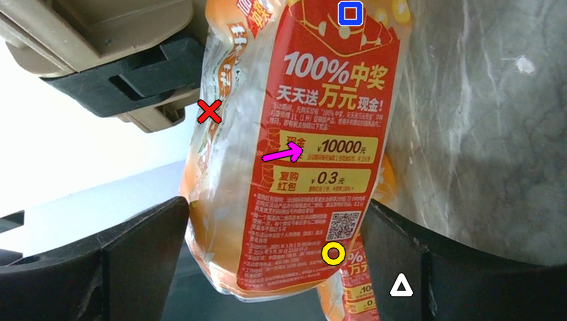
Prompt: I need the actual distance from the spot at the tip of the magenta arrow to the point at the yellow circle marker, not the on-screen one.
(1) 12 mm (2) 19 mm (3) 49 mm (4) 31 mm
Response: (3) 49 mm

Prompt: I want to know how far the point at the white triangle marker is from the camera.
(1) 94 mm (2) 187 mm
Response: (1) 94 mm

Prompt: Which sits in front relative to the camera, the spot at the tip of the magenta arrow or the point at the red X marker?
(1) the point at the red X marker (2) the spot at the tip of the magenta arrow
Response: (2) the spot at the tip of the magenta arrow

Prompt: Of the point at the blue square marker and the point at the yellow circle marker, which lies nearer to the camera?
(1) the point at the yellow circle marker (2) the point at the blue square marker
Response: (2) the point at the blue square marker

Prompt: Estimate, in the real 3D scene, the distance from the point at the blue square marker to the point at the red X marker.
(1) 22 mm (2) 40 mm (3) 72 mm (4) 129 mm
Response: (3) 72 mm

